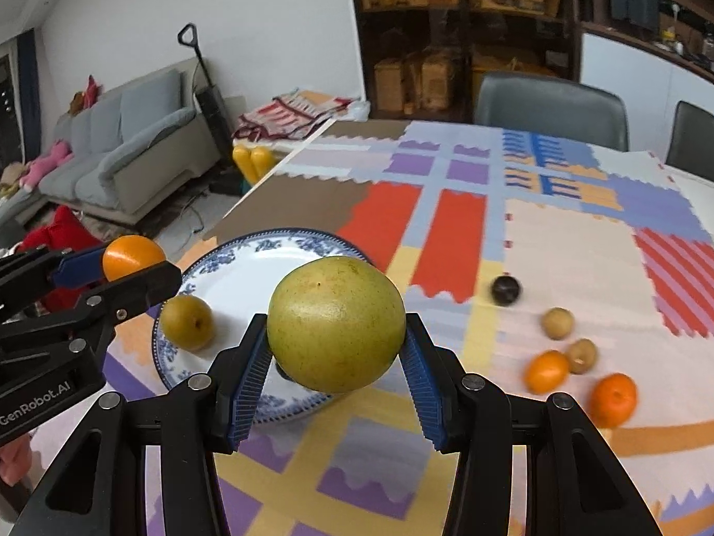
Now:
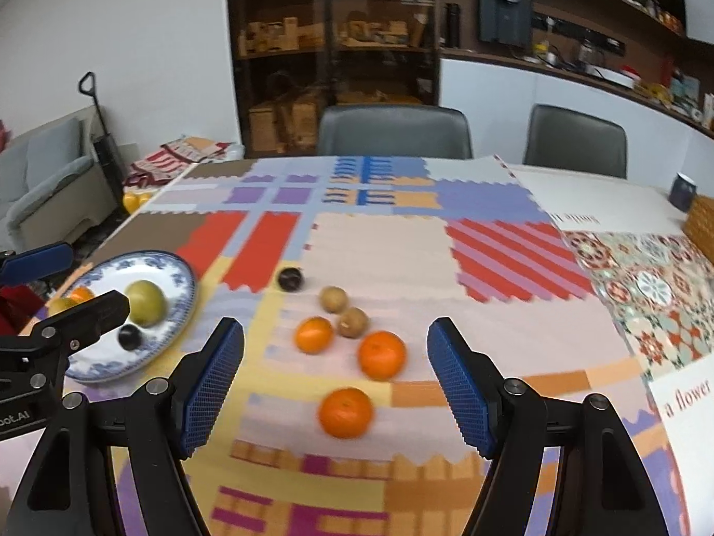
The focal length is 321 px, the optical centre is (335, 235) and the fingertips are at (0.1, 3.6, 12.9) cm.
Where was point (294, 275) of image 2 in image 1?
[513, 287]
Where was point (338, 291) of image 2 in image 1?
[565, 314]
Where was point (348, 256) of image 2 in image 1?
[555, 262]
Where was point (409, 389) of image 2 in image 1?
[628, 436]
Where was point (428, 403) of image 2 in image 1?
[640, 452]
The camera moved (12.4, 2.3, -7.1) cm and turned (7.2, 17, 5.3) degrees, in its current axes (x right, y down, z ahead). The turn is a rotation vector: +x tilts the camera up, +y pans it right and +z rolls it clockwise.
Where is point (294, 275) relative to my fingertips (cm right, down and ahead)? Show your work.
In image 1: (513, 287)
Lens distortion: too large to triangulate
Depth by eye ≈ 33.5 cm
Right of the camera ≈ -4.4 cm
Down from the camera ≈ 4.3 cm
From the fingertips = (right, down, depth) − fingertips = (-4.4, 4.3, 33.5) − (0.1, 3.6, 12.9) = (-4.5, 0.7, 20.6) cm
Would the fingertips close on that exact spot? no
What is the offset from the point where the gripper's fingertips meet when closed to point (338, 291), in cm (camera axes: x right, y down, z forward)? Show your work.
In image 1: (565, 314)
Lens distortion: too large to triangulate
Depth by eye ≈ 30.8 cm
Right of the camera = (x − centre x) × depth / focal length = (338 − 335) × 30.8 / 321 = 0.3 cm
Down from the camera = (y − centre y) × depth / focal length = (291 − 235) × 30.8 / 321 = 5.4 cm
From the fingertips = (right, down, depth) − fingertips = (0.3, 5.4, 30.8) − (0.1, 3.6, 12.9) = (0.2, 1.8, 17.9) cm
Would the fingertips close on that exact spot? no
